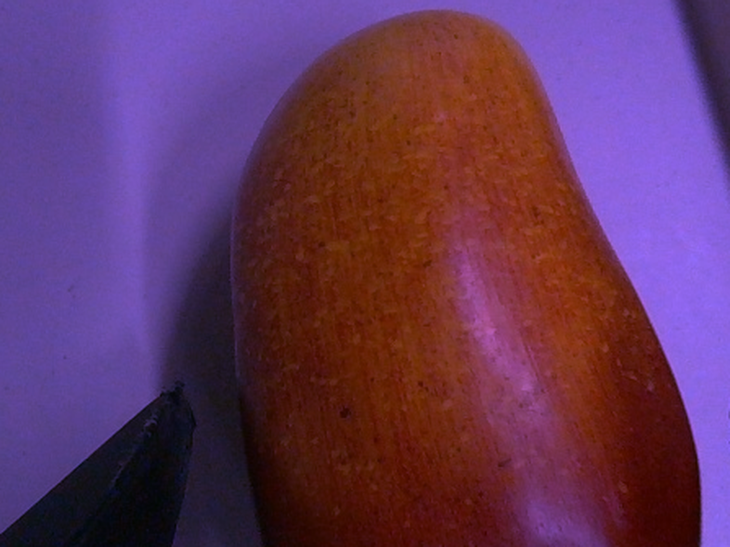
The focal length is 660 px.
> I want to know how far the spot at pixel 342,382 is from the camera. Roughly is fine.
Roughly 7 cm.
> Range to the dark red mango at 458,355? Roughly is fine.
Roughly 7 cm.
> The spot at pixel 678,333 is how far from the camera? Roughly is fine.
Roughly 13 cm.
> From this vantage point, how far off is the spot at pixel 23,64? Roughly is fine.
Roughly 13 cm.
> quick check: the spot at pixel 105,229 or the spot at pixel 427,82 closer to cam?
The spot at pixel 427,82.
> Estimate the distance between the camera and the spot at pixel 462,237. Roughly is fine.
Roughly 8 cm.
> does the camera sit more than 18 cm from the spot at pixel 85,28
No.
